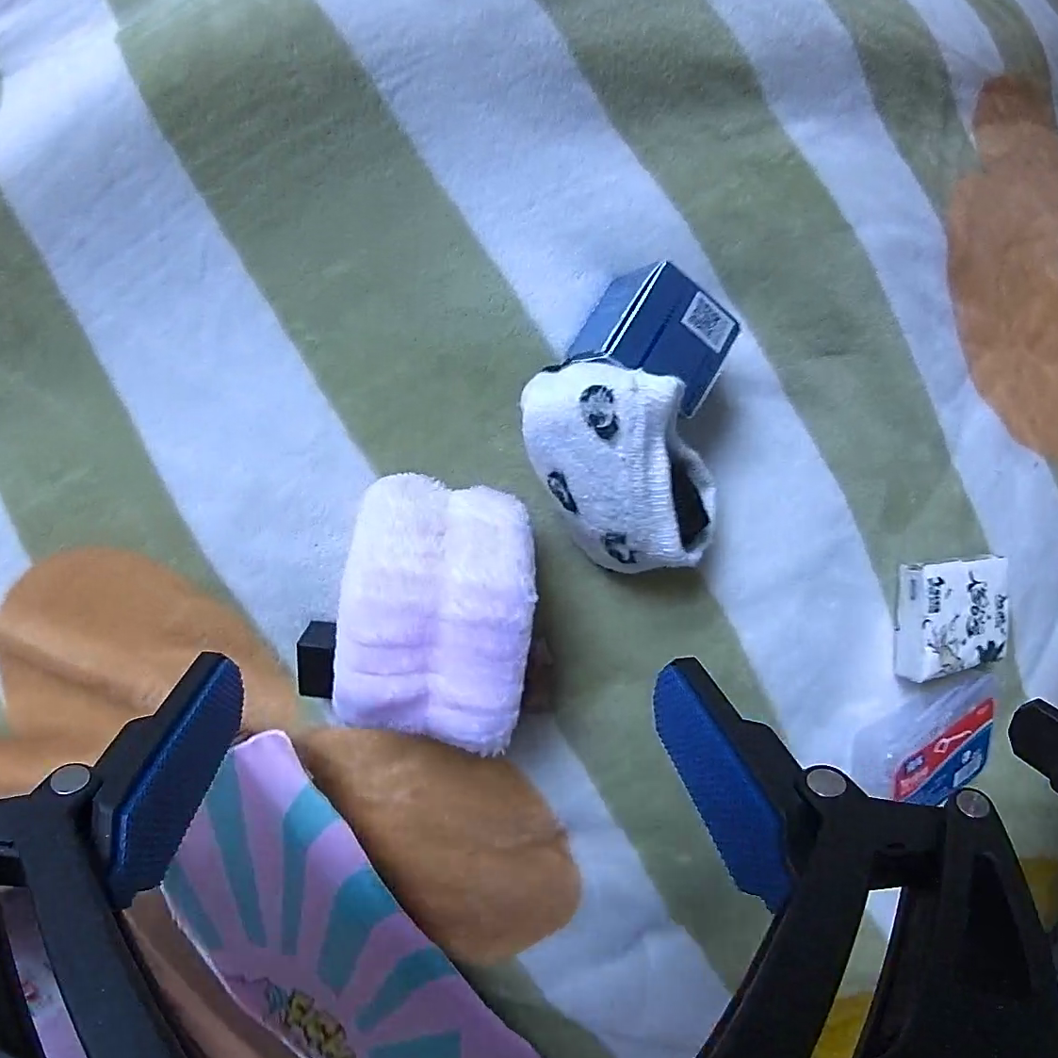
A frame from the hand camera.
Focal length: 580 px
Input: If the camera were pointing due north, would the dark block at (317, 659) be west or east of the panda-print sock at (616, 463)?
Output: West.
Input: Which direction, left or right, would you tug the dark block at (317, 659) to get it nearer the middle of the image?
Output: Right.
